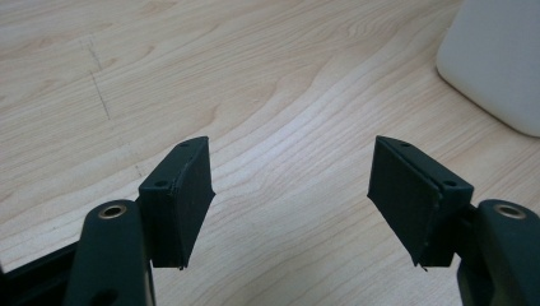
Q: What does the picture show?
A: An open black gripper is over a pale wood-grain surface, with part of a whitish object at the upper right.
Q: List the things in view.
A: Black gripper fingers, wood-grain surface, off-white rounded object
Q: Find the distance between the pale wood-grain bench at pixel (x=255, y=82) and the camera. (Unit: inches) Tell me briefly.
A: About 8.5 inches.
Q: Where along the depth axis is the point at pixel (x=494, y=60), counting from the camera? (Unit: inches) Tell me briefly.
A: 7.1 inches, roughly.
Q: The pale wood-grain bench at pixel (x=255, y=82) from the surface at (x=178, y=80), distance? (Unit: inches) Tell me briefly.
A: My estimate is 2.4 inches.
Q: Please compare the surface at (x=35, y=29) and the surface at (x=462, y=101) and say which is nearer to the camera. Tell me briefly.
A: The surface at (x=462, y=101) is nearer the lens.
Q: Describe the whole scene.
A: Two dark gripper fingers reach in from the bottom left and right, with nothing between them but a light wood-grain surface. A smooth, off-white object with a rounded corner is partly visible at the upper right. There are a few thin dark marks on the surface at the upper left.
